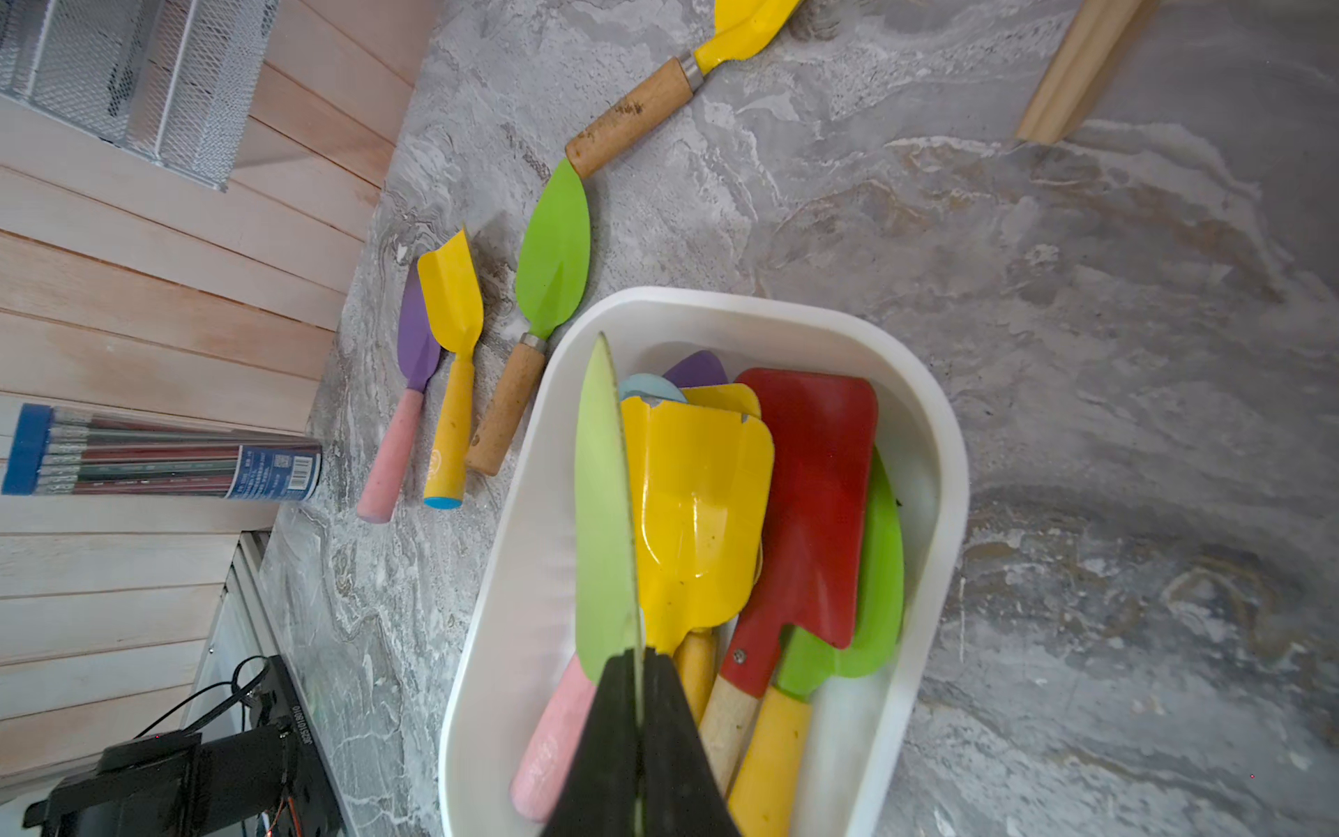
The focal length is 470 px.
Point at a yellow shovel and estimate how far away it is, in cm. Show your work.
Location: (453, 300)
Edge pixels: (448, 240), (456, 507)
Apparent size = √((456 − 448)² + (507 − 240)²) = 267 px
Real size ≈ 20.0 cm
Distance = focal length × real size ÷ apparent size = 470 × 20.0 ÷ 267 = 35.2 cm
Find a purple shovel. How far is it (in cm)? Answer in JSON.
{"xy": [420, 350], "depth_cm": 39.9}
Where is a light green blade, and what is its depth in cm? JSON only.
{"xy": [555, 248], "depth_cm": 31.3}
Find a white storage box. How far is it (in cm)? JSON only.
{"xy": [657, 323], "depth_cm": 20.1}
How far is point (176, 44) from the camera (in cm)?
42.1
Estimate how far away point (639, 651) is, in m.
0.09
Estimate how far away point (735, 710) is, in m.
0.17
